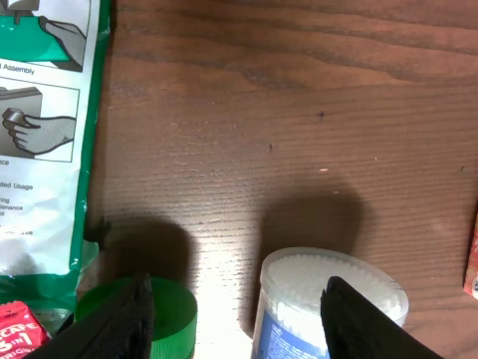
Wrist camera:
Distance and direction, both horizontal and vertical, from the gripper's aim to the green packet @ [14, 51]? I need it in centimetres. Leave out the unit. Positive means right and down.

[-11.2, -6.0]

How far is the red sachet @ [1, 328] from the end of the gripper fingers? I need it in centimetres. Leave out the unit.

14.3

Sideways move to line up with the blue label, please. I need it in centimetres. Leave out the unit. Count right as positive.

2.2

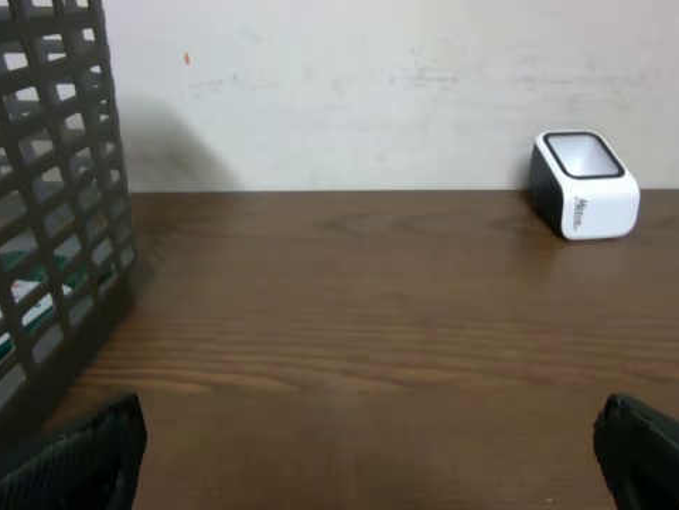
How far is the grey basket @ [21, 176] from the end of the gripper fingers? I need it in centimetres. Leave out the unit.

26.6

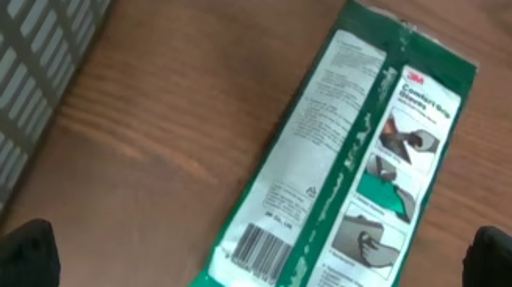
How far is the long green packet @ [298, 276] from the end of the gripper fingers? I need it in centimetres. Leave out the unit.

28.9

